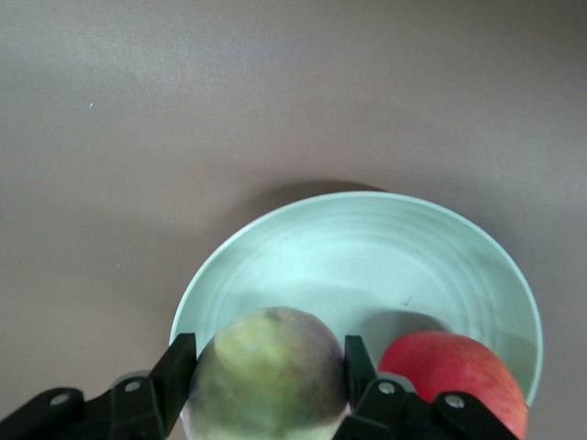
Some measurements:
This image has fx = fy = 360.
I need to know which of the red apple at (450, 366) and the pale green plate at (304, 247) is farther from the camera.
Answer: The pale green plate.
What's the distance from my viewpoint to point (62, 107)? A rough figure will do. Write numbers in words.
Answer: Twenty centimetres.
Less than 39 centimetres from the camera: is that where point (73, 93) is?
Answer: Yes.
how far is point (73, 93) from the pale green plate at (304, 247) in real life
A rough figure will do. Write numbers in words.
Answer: Sixteen centimetres.
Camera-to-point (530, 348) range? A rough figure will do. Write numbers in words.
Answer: Twenty-one centimetres.
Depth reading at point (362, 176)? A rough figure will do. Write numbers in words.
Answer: Twenty-one centimetres.
